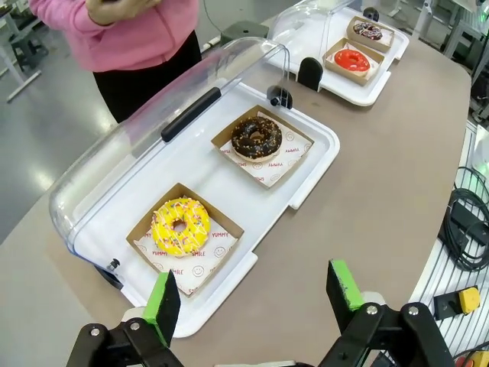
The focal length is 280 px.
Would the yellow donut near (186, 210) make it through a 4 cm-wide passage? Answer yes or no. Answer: No.
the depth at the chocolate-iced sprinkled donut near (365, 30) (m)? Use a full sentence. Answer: From the viewpoint of this photo, the chocolate-iced sprinkled donut near (365, 30) is 0.674 m away.
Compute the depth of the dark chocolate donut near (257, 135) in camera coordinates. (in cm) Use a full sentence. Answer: The range from the camera to the dark chocolate donut near (257, 135) is 50.1 cm.
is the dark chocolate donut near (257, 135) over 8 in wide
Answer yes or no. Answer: No.
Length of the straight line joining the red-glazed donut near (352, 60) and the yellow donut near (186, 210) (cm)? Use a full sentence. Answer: The red-glazed donut near (352, 60) and the yellow donut near (186, 210) sit about 53.1 cm from each other.
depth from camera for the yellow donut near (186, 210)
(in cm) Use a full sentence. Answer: Seen from the camera, the yellow donut near (186, 210) lies at a depth of 42.3 cm.
